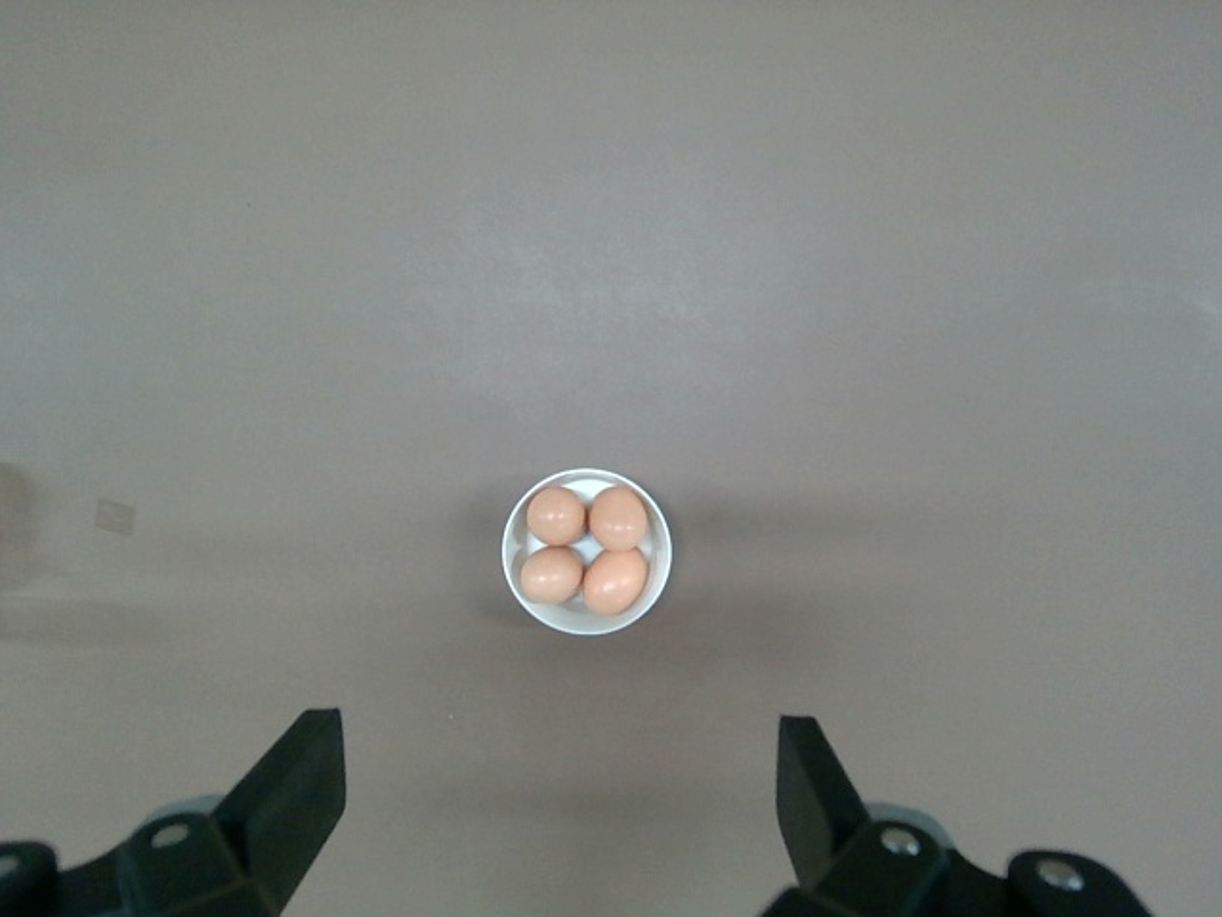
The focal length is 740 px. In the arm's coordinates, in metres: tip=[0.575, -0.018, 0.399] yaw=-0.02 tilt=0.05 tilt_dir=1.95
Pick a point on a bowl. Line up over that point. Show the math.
Bowl: at (587, 482)
Going straight down, the gripper lands at: (605, 511)
Error right in the image ≈ -0.014 m
Error up in the image ≈ 0.018 m
Image right, in the arm's axes = (cos(yaw), sin(yaw)) = (cos(-0.02), sin(-0.02)) = (1.000, -0.020)
Image up, in the arm's axes = (-sin(yaw), cos(yaw)) = (0.020, 1.000)
Move = error right * image right + error up * image up = -0.014 * (1.000, -0.020) + 0.018 * (0.020, 1.000) = (-0.014, 0.018) m
Target = tip + move = (0.575, -0.018) + (-0.014, 0.018) = (0.561, 0.000) m
Length of the move = sqrt((-0.014)^2 + 0.018^2) = 0.023 m
Lined up to begin with (within 0.02 m)? 0.023 >= 0.02, so no
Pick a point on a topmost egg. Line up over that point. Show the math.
Topmost egg: at (617, 511)
Going straight down, the gripper lands at: (605, 511)
Error right in the image ≈ 0.008 m
Error up in the image ≈ 0.000 m
Image right, in the arm's axes = (cos(yaw), sin(yaw)) = (cos(-0.02), sin(-0.02)) = (1.000, -0.020)
Image up, in the arm's axes = (-sin(yaw), cos(yaw)) = (0.020, 1.000)
Move = error right * image right + error up * image up = 0.008 * (1.000, -0.020) + 0.000 * (0.020, 1.000) = (0.008, 0.000) m
Target = tip + move = (0.575, -0.018) + (0.008, 0.000) = (0.583, -0.018) m
Length of the move = sqrt(0.008^2 + 0.000^2) = 0.008 m
Lined up to begin with (within 0.02 m)? 0.008 < 0.02, so yes
